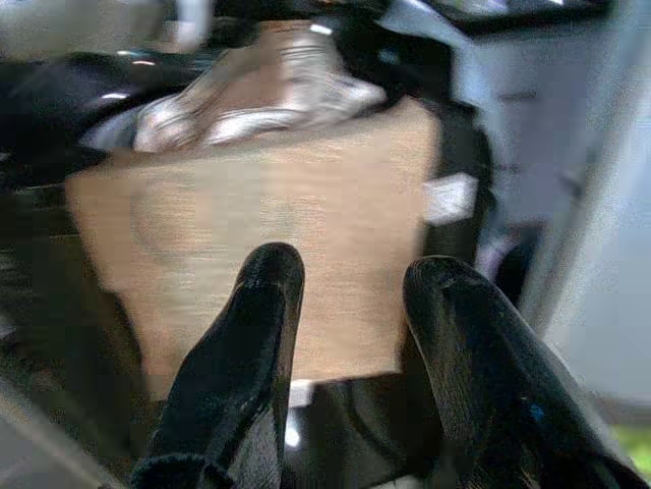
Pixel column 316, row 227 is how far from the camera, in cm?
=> Maybe 33.0 cm.
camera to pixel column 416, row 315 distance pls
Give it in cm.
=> I'd estimate 9.1 cm.
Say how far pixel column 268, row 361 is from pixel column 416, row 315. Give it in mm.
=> Around 41 mm.
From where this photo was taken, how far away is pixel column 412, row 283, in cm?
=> Its depth is about 9.6 cm.
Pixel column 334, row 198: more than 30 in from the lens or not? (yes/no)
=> No.
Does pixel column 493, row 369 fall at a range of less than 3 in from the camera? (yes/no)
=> Yes.
